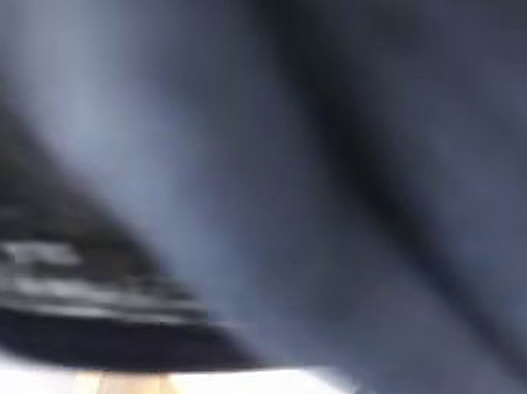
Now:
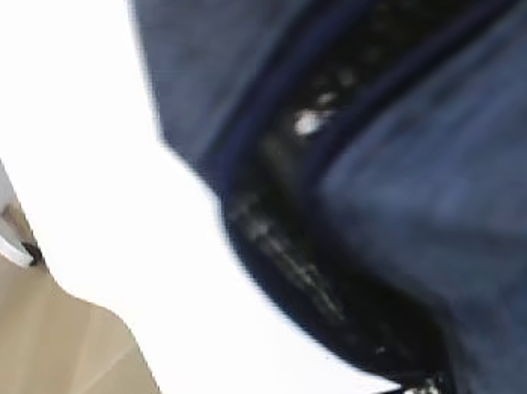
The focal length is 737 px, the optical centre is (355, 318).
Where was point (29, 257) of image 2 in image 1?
hidden
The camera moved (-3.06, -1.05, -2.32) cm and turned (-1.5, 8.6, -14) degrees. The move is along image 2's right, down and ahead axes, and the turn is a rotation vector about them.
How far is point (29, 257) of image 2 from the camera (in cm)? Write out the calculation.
Same point in image 1: hidden, so can't triangulate
Depth by eye ≈ 169.4 cm
